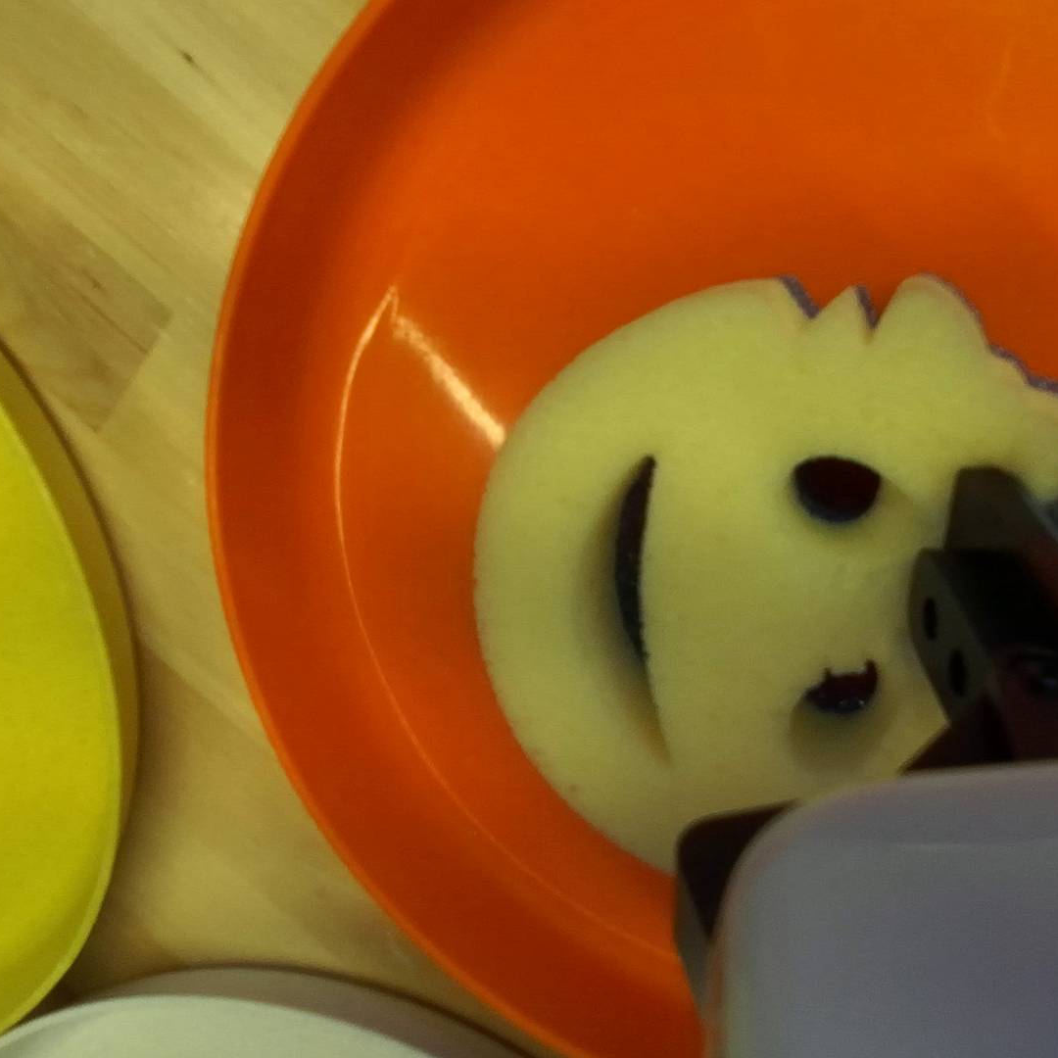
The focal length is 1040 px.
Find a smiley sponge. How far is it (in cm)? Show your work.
Location: (733, 456)
Edge pixels: (550, 782), (962, 301)
Size in the image = √((962 - 550)² + (782 - 301)²) = 633 px
Actual size ≈ 10.5 cm
Depth = focal length × actual size / size in the image = 1040 × 10.5 / 633 = 17.3 cm
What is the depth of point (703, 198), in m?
0.188
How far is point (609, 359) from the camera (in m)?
0.165
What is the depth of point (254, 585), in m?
0.208
